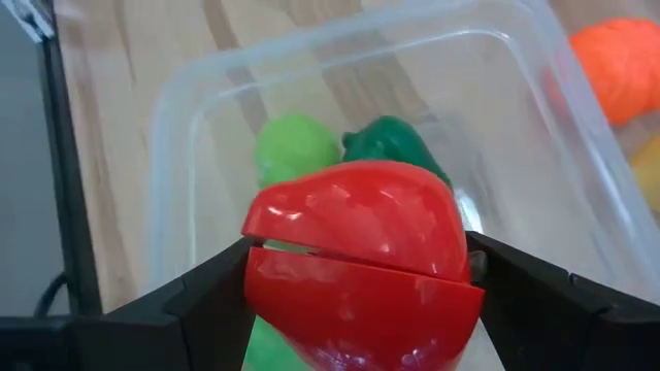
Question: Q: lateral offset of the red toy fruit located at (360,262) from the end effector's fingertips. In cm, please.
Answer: Left: 0.4 cm.

